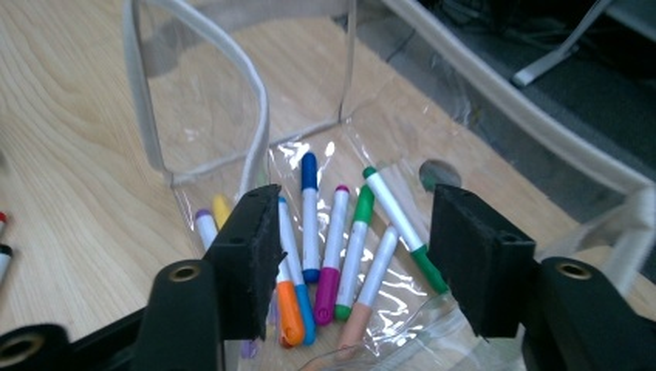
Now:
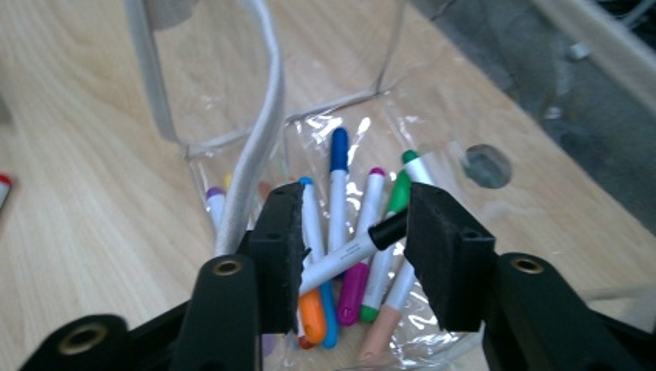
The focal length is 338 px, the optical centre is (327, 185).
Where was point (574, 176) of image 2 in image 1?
[514, 182]
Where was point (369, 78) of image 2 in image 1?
[330, 108]
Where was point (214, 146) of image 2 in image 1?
[197, 173]
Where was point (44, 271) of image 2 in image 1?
[39, 297]
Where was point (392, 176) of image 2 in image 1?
[356, 191]
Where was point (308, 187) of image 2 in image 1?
[283, 205]
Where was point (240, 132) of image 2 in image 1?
[219, 161]
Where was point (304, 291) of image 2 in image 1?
[281, 296]
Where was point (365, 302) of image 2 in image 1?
[339, 301]
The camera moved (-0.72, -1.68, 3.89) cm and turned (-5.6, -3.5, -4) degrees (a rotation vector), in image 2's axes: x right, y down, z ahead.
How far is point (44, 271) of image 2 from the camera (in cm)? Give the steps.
In image 1: (39, 297)
Lens distortion: small
With the camera's turn undone = (39, 297) rotated by (5.6, 3.5, 4) degrees = (74, 239)
Shift in y = 239 − 271 = -32 px
Pixels from centre = 239 − 185 = 54 px
Depth = (focal length × move down − pixels from centre × move ahead) / shift = (338 × (-1.68) − 54 × 3.89) / (-32) = (-567.84 − 210.06) / (-32) = -777.9 / (-32) = 24.3 cm
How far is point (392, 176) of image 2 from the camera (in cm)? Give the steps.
In image 1: (356, 191)
Lens distortion: small
With the camera's turn undone = (356, 191) rotated by (5.6, 3.5, 4) degrees = (378, 161)
Shift in y = 161 − 176 = -15 px
Pixels from centre = 161 − 185 = -24 px
Depth = (focal length × move down − pixels from centre × move ahead) / shift = (338 × (-1.68) − (-24) × 3.89) / (-15) = (-567.84 − (-93.36)) / (-15) = -474.48 / (-15) = 31.6 cm
